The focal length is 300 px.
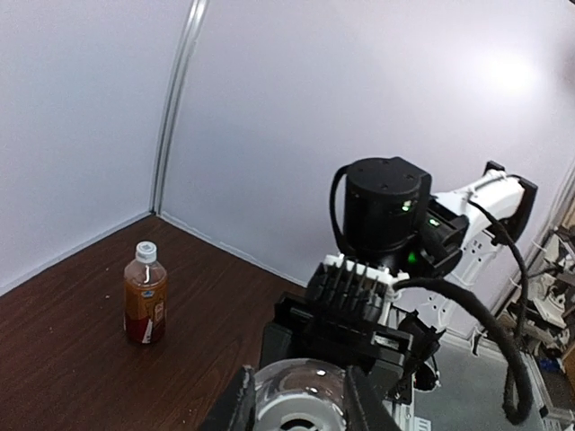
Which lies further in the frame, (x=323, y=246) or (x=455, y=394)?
(x=323, y=246)

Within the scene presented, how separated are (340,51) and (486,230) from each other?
18.86 inches

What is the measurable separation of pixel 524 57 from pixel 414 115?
0.310 m

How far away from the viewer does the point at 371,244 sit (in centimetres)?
22.2

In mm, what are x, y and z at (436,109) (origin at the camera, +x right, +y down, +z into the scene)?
(305, -251, 575)

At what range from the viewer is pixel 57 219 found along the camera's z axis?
512 millimetres

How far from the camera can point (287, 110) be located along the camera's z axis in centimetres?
67.4

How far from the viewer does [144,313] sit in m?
0.415

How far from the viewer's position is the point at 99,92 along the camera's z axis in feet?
1.645

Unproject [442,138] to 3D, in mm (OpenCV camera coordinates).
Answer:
(322, -189, 591)

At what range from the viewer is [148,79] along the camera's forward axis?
62.6 centimetres

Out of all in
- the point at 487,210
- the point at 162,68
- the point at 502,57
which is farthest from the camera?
the point at 162,68

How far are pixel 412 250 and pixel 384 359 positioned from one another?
0.389 feet

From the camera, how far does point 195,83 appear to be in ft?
2.344

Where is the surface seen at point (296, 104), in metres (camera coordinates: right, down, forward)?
(0.001, -0.279, 0.664)

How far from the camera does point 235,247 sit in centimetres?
83.7

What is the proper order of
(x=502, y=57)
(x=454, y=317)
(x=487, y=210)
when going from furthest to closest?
(x=454, y=317), (x=502, y=57), (x=487, y=210)

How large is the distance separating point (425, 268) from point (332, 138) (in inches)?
18.70

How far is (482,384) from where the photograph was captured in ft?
1.877

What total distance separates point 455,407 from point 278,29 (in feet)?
3.079

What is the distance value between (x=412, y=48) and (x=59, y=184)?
0.803 meters

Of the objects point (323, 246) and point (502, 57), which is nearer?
point (502, 57)

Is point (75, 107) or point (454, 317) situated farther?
point (454, 317)
